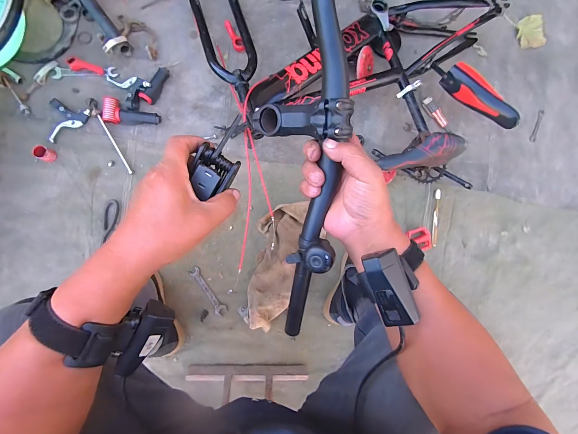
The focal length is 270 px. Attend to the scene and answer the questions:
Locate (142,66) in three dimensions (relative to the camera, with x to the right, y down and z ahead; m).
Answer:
(-0.387, -0.396, 0.708)

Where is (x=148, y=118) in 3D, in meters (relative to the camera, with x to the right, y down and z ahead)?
(-0.369, -0.259, 0.705)

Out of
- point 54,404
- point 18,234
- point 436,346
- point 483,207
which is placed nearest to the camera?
point 54,404

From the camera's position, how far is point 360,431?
0.33 m

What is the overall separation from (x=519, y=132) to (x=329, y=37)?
0.99 m

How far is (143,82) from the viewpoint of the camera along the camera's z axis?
679 millimetres

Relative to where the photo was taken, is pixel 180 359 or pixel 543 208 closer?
pixel 180 359

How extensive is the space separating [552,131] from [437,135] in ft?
2.08

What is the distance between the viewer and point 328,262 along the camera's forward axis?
0.28 m

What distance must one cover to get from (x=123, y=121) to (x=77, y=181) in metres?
0.19

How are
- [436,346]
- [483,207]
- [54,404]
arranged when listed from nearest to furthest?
[54,404] < [436,346] < [483,207]

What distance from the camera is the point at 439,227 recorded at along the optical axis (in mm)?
857

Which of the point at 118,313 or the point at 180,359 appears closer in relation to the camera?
the point at 118,313

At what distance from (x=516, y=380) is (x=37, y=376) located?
399 millimetres

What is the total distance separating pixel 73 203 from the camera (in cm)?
68.1

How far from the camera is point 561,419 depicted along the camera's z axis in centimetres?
87.0

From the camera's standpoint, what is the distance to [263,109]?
31.7cm

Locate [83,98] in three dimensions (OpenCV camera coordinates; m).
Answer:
(-0.524, -0.302, 0.683)

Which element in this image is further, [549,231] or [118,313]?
[549,231]

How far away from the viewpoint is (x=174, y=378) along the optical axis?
69.7cm

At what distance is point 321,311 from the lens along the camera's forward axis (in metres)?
0.78

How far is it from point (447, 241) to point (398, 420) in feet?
2.27

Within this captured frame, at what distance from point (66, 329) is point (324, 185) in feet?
0.88
